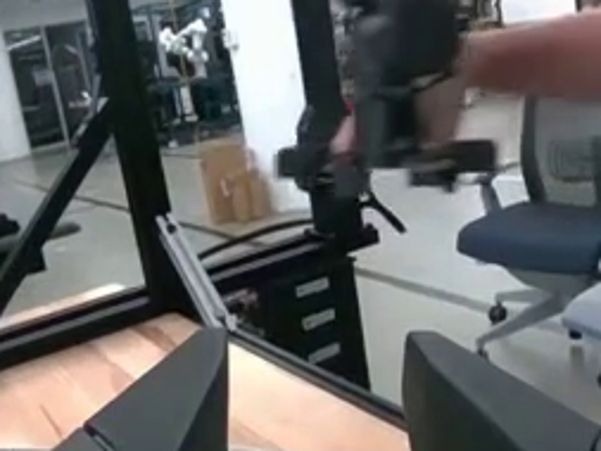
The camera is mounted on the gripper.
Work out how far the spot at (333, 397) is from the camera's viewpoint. Roughly 0.567 m from the viewpoint.
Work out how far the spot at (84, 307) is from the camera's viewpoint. Roughly 0.798 m from the viewpoint.
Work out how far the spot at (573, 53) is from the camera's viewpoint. Roughly 0.613 m from the viewpoint.
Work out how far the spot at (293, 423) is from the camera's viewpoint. Roughly 0.536 m from the viewpoint.
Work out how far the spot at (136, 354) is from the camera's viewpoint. Roughly 0.706 m from the viewpoint.
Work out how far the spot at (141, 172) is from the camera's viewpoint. Roughly 0.754 m from the viewpoint.
